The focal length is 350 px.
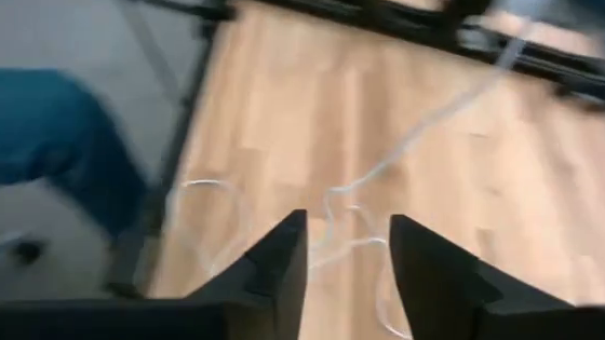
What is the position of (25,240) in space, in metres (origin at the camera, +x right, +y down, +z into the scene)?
(-0.698, 0.177, 0.908)

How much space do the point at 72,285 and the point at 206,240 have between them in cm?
81.5

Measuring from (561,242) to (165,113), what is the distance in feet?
3.943

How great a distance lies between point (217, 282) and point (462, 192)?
45.0cm

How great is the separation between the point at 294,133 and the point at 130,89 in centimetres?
107.0

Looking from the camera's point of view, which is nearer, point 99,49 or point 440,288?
point 440,288

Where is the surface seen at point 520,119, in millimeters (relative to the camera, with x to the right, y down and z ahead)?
(356, -83, 551)

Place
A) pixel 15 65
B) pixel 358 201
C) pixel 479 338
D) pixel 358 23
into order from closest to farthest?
1. pixel 479 338
2. pixel 358 201
3. pixel 358 23
4. pixel 15 65

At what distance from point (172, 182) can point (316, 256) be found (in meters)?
0.168

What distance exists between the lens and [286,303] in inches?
2.68

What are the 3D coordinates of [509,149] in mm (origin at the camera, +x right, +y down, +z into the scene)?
(312, -31, 511)

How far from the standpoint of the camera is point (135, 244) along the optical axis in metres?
0.285

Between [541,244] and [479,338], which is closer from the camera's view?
[479,338]

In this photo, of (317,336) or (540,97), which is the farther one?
(540,97)

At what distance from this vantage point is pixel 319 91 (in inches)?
18.87

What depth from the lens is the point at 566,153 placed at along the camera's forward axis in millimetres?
537

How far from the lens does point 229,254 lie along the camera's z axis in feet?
1.143

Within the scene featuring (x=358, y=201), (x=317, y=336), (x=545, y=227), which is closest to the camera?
(x=317, y=336)

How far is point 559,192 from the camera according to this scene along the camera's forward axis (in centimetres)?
49.3

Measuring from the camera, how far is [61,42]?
131.0 cm

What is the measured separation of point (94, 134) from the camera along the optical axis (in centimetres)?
49.6

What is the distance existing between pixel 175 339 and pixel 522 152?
59.4 centimetres

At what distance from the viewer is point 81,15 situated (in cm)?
138.8
